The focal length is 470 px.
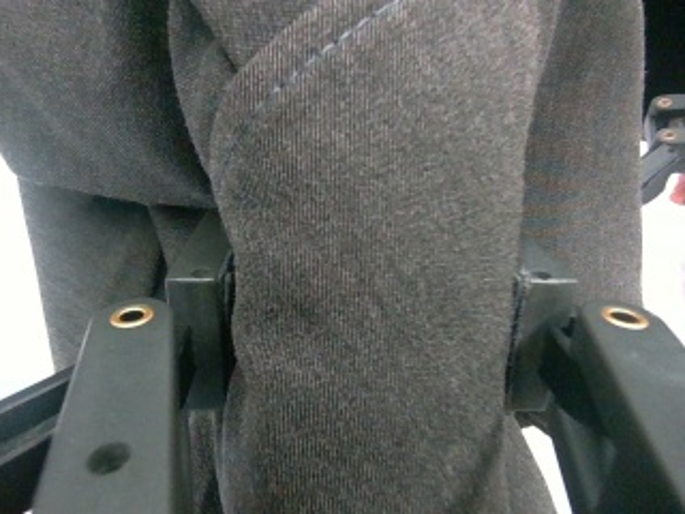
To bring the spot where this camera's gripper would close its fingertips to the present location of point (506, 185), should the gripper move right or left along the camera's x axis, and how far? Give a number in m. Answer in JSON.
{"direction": "right", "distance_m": 0.022}

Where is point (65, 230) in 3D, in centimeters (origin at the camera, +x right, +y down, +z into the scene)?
(-7.2, -0.7, 11.6)

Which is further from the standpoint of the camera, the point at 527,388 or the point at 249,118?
the point at 527,388

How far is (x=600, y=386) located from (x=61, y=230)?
0.122m

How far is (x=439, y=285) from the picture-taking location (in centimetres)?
7.2

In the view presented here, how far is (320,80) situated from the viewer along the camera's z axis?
0.062 metres

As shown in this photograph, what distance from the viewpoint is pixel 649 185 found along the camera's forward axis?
0.681 feet

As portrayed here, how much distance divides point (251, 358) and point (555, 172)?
0.095m

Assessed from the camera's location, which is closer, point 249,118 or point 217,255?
point 249,118

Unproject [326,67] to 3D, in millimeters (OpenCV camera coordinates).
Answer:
(-2, -25, 62)

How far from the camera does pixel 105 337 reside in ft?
0.217

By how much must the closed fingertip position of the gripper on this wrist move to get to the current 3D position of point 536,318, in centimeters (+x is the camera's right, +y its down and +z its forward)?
(2.9, 0.8, -3.0)

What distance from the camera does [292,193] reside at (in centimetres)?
6.5

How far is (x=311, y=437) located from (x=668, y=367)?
0.051 m

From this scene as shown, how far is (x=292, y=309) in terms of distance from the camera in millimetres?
70

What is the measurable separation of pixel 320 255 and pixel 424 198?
0.68 inches

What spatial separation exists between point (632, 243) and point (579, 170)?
0.026 metres

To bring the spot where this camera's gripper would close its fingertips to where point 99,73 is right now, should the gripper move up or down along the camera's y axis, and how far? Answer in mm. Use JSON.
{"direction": "up", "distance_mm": 36}

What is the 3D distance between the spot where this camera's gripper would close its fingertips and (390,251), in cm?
4.4

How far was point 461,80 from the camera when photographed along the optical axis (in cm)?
6.7

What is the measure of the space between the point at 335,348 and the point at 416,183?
0.089 ft

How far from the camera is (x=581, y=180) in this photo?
0.411 ft

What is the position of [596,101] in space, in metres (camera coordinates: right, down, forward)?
(0.064, -0.039, 0.120)

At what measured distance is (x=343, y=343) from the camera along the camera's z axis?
0.230 feet
